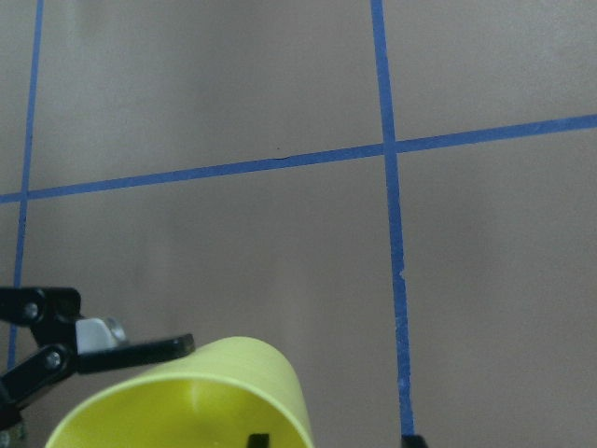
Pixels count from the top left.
<question>For the spot at pixel (83, 308) and the spot at pixel (4, 100), whose distance to the camera is larger?</question>
<answer>My answer is the spot at pixel (4, 100).</answer>
<question>Distance of the spot at pixel (254, 148) from camera < 20 centimeters? Yes or no?</question>
<answer>No</answer>
<question>Find the depth of the spot at pixel (169, 111). (in cm)</question>
<answer>Maybe 42.6 centimeters.</answer>
<question>How far is the spot at pixel (524, 188) from me, looking through this camera? (in cm)</question>
<answer>Estimated at 31.8 centimeters.</answer>
<question>What's the camera depth reading for the spot at pixel (307, 316)? (in cm)</question>
<answer>Roughly 35.3 centimeters.</answer>
<question>How far does the spot at pixel (533, 361) sit from the spot at pixel (4, 100)? (in cm)</question>
<answer>Roughly 59.6 centimeters.</answer>
<question>Depth estimate for the spot at pixel (533, 361), please. (in cm)</question>
<answer>About 30.0 centimeters.</answer>
<question>In the actual world, the spot at pixel (254, 148) is how far from the spot at pixel (524, 188)? (in cm)</question>
<answer>approx 22.4 centimeters</answer>
